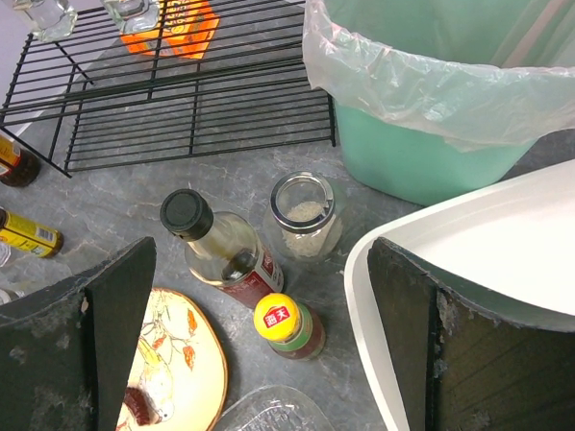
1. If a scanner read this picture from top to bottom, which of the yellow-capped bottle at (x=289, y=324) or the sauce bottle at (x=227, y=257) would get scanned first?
the sauce bottle
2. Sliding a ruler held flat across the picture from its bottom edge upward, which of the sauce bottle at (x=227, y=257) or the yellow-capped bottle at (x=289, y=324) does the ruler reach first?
the yellow-capped bottle
